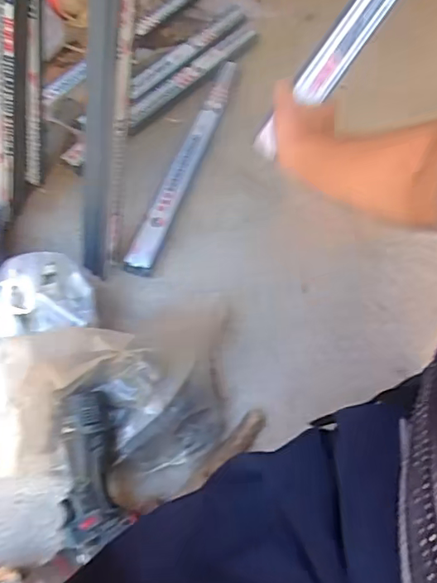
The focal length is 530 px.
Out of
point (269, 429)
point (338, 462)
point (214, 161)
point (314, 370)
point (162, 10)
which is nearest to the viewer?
point (338, 462)

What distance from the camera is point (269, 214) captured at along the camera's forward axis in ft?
3.323

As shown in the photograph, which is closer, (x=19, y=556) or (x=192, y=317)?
(x=19, y=556)

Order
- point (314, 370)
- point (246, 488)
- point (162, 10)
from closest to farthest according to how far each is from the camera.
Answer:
point (246, 488) → point (314, 370) → point (162, 10)

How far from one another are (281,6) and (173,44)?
39.3 cm

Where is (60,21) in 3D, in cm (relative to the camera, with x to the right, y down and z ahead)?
(-38.6, -66.1, 119.5)

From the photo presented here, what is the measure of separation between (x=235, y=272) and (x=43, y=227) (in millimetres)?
349

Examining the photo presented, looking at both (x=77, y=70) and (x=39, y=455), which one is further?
(x=77, y=70)

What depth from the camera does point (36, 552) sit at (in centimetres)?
66.4

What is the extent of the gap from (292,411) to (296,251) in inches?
12.04

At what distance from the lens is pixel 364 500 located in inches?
14.47

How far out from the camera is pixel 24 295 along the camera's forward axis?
716 millimetres

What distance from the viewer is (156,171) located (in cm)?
102.5

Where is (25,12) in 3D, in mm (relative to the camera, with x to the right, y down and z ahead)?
(-286, -413, 716)

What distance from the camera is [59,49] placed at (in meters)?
1.181

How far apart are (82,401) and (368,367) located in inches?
17.73

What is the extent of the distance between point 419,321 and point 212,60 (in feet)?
2.518

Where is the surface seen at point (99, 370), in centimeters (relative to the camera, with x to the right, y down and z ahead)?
(-15.8, 10.3, 70.4)

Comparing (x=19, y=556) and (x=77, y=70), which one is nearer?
(x=19, y=556)

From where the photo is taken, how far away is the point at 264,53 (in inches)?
50.86

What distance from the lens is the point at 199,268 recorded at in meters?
0.916

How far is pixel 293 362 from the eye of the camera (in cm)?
85.4

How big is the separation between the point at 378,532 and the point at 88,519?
0.381 m
